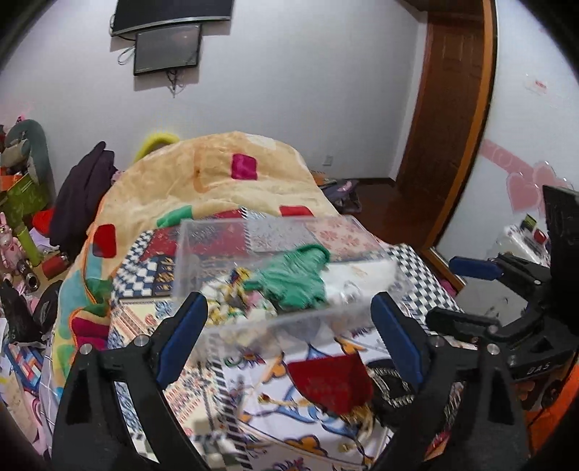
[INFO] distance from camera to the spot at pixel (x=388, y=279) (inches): 9
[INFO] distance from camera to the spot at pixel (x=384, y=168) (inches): 83
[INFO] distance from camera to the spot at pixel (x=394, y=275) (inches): 10
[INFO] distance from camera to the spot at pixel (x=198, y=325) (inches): 4
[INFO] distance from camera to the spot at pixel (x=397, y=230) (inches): 61
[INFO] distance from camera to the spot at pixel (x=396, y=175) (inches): 85
